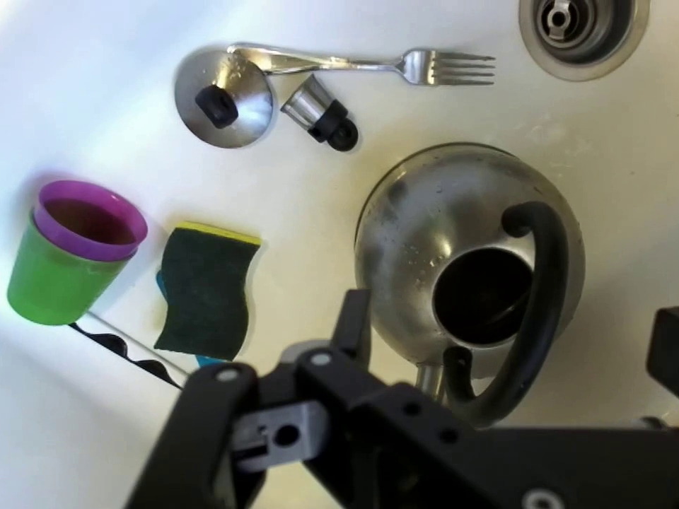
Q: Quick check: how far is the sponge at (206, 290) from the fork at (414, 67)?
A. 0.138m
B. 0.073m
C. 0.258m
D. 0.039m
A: C
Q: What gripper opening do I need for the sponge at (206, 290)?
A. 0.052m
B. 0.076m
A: B
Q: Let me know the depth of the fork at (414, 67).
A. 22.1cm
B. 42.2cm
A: B
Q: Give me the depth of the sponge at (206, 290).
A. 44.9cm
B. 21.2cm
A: A
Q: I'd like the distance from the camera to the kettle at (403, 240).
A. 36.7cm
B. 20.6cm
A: A
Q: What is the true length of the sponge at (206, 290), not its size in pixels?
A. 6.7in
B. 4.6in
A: B
